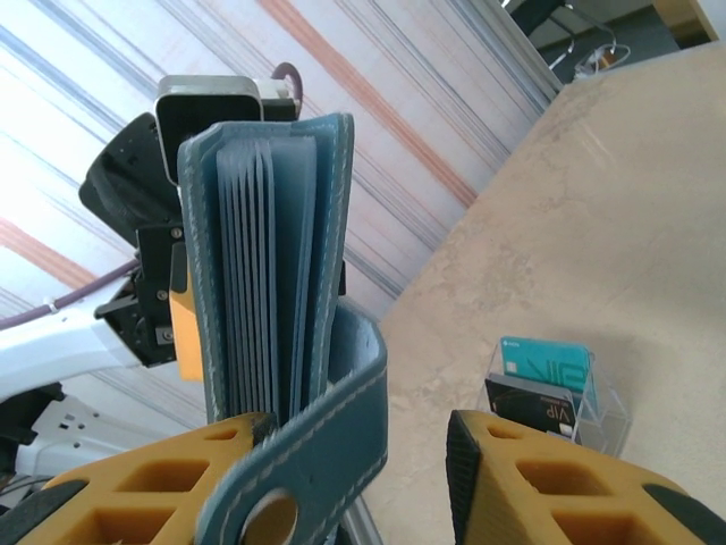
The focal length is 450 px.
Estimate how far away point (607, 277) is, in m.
0.46
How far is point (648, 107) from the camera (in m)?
0.58
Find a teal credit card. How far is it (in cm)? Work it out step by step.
Location: (550, 362)
Opposite edges: (541, 382), (547, 341)
Size in pixels = sqrt((547 - 541)**2 + (382 - 341)**2) = 41 px
Real size ~ 3.6 cm
Distance from the camera = focal length * real size / size in pixels = 450 * 3.6 / 41 = 39.5 cm
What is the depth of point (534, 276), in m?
0.54
